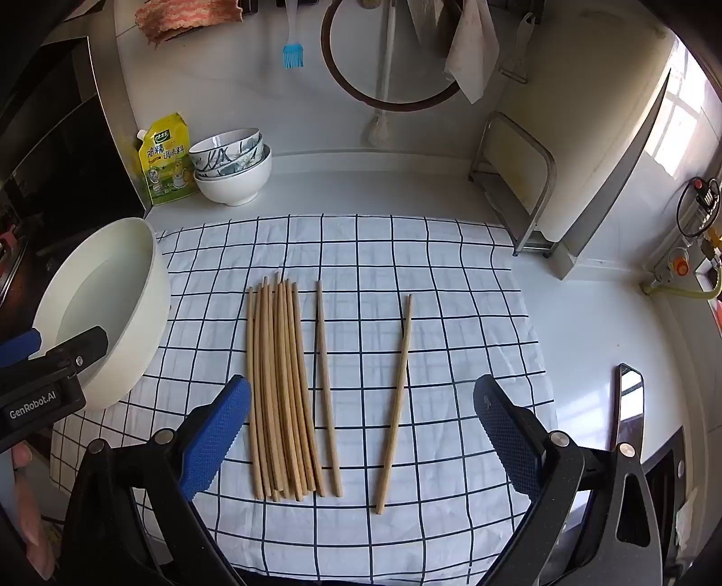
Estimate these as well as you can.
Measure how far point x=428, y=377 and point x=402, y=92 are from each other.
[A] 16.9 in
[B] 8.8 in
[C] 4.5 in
A
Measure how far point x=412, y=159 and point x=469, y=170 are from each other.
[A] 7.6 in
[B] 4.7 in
B
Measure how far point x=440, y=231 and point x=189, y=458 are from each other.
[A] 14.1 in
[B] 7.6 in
A
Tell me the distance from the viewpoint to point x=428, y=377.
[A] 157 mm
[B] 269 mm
B
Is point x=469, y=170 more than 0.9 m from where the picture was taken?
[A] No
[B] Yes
A
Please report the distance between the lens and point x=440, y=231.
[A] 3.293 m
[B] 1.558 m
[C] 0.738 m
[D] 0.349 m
D
